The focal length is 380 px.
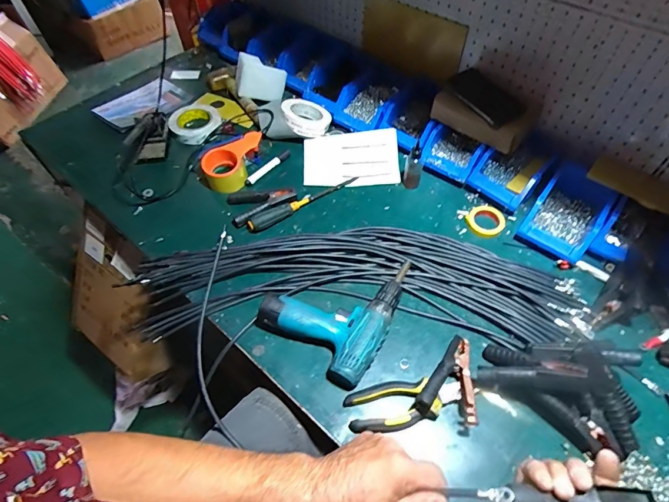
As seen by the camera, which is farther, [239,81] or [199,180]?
[239,81]

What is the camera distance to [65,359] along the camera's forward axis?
4.777 ft

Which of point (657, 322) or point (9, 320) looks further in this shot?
point (9, 320)

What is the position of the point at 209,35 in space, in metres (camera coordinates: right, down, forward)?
(-0.369, -0.635, 1.130)

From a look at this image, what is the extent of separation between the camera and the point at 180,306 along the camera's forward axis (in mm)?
660

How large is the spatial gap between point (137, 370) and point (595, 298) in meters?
0.98

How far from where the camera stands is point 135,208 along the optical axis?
776mm

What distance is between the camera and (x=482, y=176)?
2.563 ft

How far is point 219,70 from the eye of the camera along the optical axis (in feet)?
3.21

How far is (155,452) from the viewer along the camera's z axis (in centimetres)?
35.6

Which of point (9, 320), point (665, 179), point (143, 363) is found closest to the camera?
point (665, 179)

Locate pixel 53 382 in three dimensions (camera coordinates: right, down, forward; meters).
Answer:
(-1.064, 0.500, 1.458)

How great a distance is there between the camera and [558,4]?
25.62 inches

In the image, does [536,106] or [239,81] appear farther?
[239,81]

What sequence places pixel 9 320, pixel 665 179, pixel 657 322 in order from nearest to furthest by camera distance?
pixel 657 322, pixel 665 179, pixel 9 320

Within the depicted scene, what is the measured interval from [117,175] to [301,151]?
1.281 feet

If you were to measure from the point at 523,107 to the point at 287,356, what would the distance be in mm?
638

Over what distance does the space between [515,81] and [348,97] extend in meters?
0.36

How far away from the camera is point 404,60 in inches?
42.68

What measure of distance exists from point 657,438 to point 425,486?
0.42 m

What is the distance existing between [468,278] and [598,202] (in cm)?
32.1

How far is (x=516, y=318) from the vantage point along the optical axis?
63.4 cm

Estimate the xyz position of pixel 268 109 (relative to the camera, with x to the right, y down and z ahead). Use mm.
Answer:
(-156, -337, 908)
